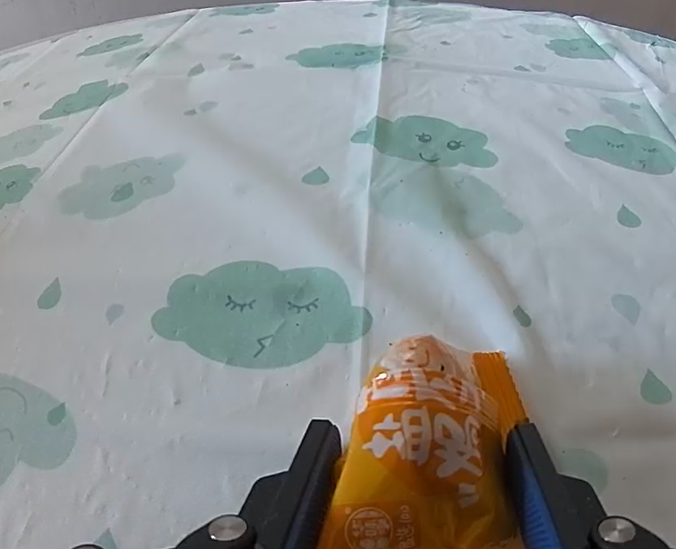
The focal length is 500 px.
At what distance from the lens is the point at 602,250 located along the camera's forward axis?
0.17m

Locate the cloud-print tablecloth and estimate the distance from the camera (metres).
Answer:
(268,196), 0.203 metres

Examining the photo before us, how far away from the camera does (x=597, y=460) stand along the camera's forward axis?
116 millimetres

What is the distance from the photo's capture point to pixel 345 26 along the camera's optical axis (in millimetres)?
349

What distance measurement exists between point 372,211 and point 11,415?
15.3 centimetres

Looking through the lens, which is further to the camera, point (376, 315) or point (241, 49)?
point (241, 49)

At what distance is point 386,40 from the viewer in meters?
0.32

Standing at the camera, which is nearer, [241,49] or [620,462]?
[620,462]

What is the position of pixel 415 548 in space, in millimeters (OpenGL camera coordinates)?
(13, -53, -85)

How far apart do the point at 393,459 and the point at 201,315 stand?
0.09m

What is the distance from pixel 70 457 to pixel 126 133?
186 mm

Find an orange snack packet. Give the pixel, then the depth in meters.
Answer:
[422, 472], 0.088 meters

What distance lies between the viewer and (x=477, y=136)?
22.8cm

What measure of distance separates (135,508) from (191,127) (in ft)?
0.63

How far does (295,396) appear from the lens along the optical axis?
139 millimetres

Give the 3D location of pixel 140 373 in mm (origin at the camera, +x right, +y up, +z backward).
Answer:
(-63, -30, -148)

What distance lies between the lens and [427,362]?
4.08 inches

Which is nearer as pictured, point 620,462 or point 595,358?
point 620,462

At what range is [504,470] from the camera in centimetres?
9.6
